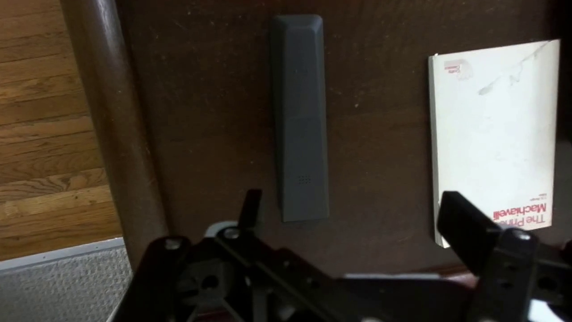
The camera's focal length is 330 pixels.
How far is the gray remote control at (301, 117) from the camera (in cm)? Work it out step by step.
Real size: about 4.5 cm
Opposite edges: (274, 119), (326, 117)
Size in the image = sqrt((326 - 274)^2 + (119 - 117)^2) = 52 px
Distance = focal length * real size / size in the image = 330 * 4.5 / 52 = 28.6 cm
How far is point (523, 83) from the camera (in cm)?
30.8
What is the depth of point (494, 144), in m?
0.319
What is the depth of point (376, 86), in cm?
30.2
